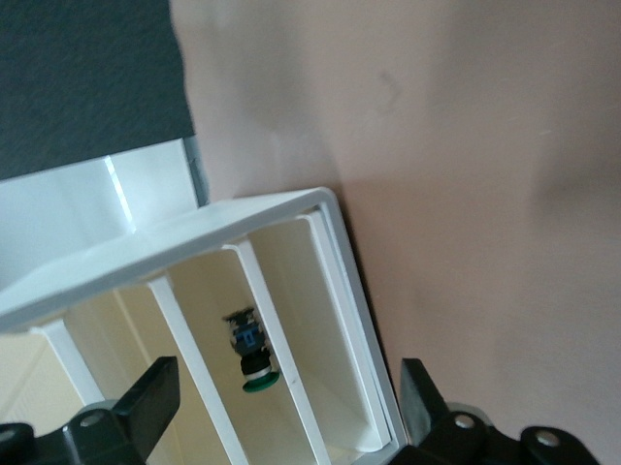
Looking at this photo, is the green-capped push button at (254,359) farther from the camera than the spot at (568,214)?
yes

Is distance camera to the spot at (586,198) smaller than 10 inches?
yes

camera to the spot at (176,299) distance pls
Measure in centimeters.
About 27.3 centimeters.

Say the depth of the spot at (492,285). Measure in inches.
It's roughly 8.5 inches from the lens.

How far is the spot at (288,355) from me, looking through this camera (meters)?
About 0.316 meters.

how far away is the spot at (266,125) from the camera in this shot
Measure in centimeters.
It's 40.7 centimeters away.

